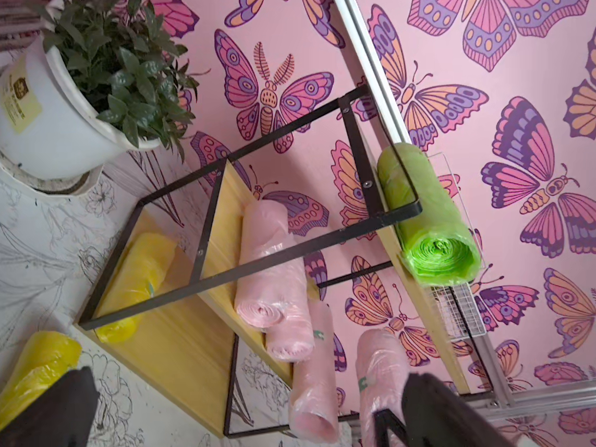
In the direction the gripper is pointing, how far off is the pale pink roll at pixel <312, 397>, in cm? 17.3 centimetres in the pointing direction.
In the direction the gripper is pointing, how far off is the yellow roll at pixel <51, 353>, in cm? 15.6 centimetres in the pointing direction.
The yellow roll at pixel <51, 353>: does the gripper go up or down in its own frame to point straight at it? In the tool frame, pointing straight at the yellow roll at pixel <51, 353> requires the gripper to move down.
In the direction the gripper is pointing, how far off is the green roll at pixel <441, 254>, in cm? 17.1 centimetres in the pointing direction.
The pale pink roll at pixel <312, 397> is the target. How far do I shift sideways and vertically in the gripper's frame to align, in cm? Move the gripper 6.2 centimetres to the right and 25.5 centimetres down.
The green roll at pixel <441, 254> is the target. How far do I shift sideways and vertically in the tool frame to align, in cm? Aligning the claw with the green roll at pixel <441, 254> in gripper coordinates takes 15.3 centimetres to the right and 8.2 centimetres down.
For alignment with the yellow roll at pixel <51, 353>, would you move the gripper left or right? I'm going with left.
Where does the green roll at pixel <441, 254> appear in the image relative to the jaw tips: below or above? The green roll at pixel <441, 254> appears above the jaw tips in the image.
